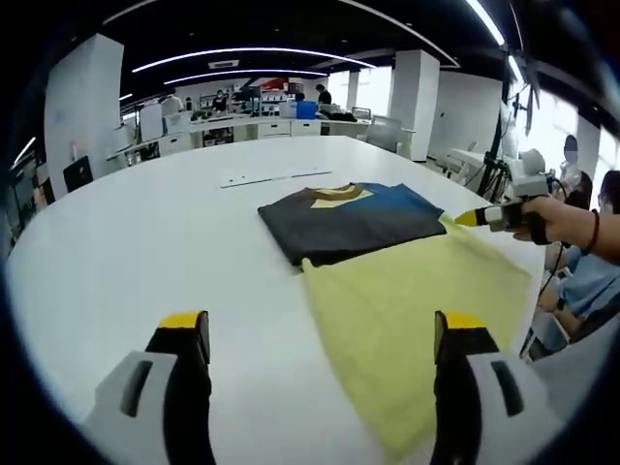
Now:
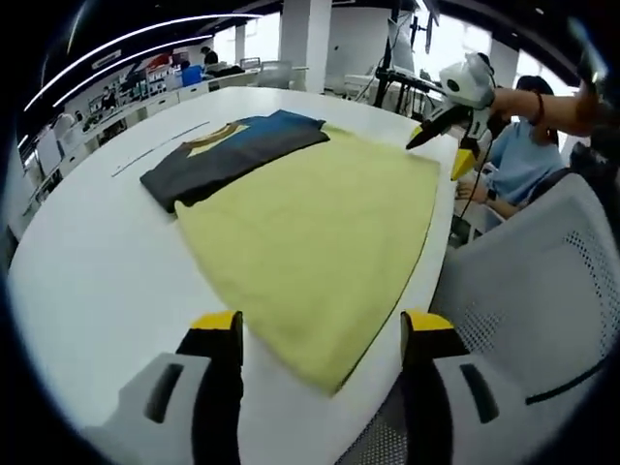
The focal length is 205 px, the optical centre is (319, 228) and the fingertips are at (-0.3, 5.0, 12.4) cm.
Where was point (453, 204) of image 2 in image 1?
[532, 318]
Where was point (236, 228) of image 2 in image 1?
[363, 309]
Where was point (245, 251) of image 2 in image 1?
[368, 335]
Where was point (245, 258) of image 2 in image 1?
[367, 341]
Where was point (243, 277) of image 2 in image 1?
[362, 358]
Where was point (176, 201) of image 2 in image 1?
[304, 258]
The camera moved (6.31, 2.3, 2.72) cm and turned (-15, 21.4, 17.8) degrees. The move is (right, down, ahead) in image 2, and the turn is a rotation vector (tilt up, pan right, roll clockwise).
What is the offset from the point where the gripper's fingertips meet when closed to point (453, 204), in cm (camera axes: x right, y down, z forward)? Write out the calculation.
Match in image 1: (532, 318)
Lens distortion: too large to triangulate
Depth by eye: about 24.4 cm
Right of the camera: about 19.0 cm
Down from the camera: about -3.3 cm
Offset = (right, down, depth) - fingertips = (19.0, -3.3, 24.4) - (-0.3, 5.0, 12.4) = (19.3, -8.3, 12.0) cm
If I closed now, would that point be between the fingertips? no
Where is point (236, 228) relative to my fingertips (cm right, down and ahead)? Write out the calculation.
Match in image 1: (363, 309)
Lens distortion: too large to triangulate
Depth by eye: about 18.6 cm
Right of the camera: about -7.9 cm
Down from the camera: about 0.0 cm
Offset = (right, down, depth) - fingertips = (-7.9, 0.0, 18.6) - (-0.3, 5.0, 12.4) = (-7.6, -5.0, 6.2) cm
If I closed now, would that point be between the fingertips? no
